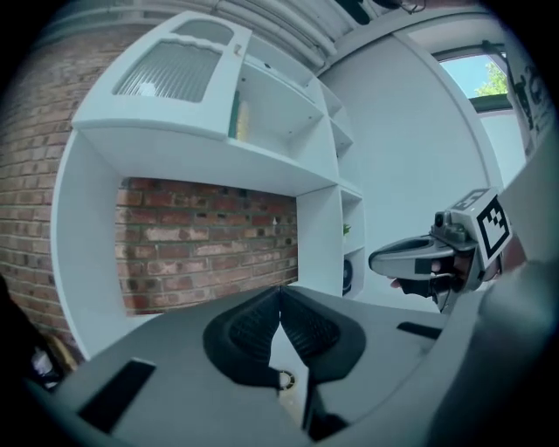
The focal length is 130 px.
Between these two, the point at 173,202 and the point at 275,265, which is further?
the point at 275,265

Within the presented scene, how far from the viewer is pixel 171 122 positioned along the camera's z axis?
0.489 feet

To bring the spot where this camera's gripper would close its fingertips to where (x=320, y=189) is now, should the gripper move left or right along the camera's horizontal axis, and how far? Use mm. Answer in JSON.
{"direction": "right", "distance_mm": 171}

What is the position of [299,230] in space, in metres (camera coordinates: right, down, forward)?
(0.098, 0.043, 0.641)

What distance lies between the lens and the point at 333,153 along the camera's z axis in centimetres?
48.4

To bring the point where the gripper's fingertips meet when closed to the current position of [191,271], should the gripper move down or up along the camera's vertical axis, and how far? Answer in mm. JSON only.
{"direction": "down", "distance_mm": 133}

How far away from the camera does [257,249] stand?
616 millimetres

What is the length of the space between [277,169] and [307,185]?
18.5 cm

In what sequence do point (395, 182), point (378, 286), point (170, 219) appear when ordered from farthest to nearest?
point (395, 182) → point (378, 286) → point (170, 219)

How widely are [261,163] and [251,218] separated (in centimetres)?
32.4

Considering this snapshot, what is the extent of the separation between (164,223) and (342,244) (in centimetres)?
65.9

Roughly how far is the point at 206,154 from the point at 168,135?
9.5cm

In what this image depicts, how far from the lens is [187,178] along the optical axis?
369 mm

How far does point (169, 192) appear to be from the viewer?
0.401m

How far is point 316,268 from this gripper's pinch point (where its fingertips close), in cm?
49.4

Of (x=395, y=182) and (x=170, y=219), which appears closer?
(x=170, y=219)

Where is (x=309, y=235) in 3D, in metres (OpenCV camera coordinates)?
(0.139, 0.060, 0.589)

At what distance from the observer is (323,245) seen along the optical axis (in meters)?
0.529

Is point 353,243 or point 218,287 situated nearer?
point 218,287

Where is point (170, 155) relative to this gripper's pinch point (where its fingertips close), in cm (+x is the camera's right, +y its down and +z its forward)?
(-25.4, -20.5, 12.2)

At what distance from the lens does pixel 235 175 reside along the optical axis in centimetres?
38.3

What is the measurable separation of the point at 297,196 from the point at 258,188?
0.220 metres

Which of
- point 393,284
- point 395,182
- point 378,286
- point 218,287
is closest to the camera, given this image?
point 393,284

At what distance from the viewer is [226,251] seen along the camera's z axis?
0.525m

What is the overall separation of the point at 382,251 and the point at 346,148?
794 mm

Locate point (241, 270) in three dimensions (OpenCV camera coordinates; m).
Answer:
(-0.168, 0.215, 0.559)

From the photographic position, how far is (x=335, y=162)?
0.485m
